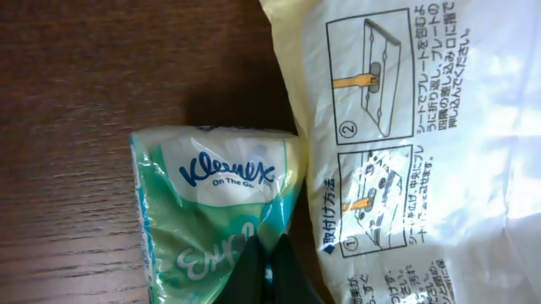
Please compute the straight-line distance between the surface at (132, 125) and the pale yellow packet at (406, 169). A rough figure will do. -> approximately 10 cm
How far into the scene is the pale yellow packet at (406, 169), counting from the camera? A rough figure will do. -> approximately 8 cm
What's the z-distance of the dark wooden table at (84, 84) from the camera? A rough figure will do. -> approximately 10 cm
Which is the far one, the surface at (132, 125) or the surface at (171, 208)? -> the surface at (132, 125)
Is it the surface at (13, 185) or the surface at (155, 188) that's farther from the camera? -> the surface at (13, 185)
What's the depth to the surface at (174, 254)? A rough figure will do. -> approximately 9 cm
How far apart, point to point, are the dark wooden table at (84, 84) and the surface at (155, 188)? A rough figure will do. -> approximately 6 cm
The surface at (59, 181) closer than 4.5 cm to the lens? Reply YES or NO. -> NO
